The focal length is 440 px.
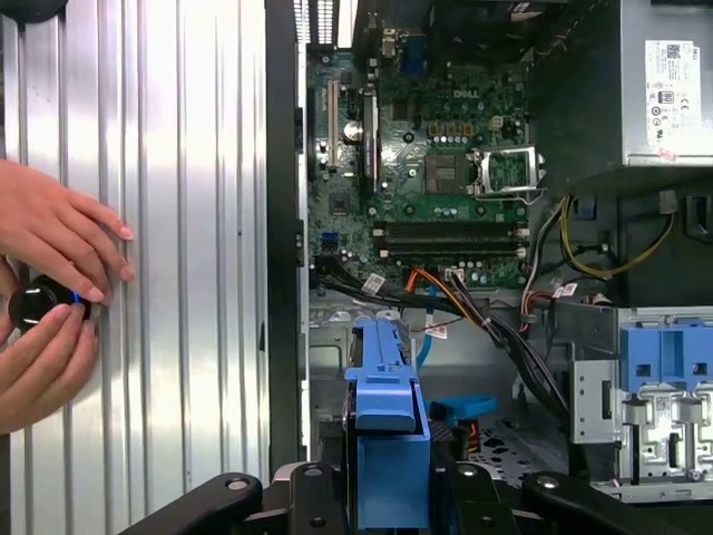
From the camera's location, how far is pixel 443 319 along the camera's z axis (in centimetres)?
41.6

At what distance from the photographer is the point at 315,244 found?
0.45 meters

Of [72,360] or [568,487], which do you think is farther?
[72,360]

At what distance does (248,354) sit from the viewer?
463 millimetres

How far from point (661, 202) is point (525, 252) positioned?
0.420 ft

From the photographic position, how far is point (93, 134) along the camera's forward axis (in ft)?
1.49

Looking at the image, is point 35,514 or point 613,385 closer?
point 613,385

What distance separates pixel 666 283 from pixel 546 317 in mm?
113

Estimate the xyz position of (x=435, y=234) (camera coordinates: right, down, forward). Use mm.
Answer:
(82, -38, 448)

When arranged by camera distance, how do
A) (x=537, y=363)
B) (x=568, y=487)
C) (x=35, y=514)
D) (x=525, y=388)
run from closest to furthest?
(x=568, y=487), (x=537, y=363), (x=525, y=388), (x=35, y=514)

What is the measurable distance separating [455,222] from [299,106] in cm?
21.8

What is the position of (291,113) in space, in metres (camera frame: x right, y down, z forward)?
(-0.041, -0.105, 0.290)

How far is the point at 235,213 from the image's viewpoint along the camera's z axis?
46.2cm

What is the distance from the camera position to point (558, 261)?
0.47m

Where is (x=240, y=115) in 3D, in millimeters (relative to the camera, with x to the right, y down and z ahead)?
(-119, -165, 463)

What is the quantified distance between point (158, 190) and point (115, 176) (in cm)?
4.7

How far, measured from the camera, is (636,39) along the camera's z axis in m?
0.33

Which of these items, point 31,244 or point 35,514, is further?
point 35,514

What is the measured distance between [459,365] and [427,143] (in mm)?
237

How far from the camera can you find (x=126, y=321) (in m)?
0.46

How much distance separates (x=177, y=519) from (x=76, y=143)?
477 millimetres

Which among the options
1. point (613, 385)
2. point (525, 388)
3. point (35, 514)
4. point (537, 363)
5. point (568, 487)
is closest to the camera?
point (568, 487)

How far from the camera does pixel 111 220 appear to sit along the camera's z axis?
438mm
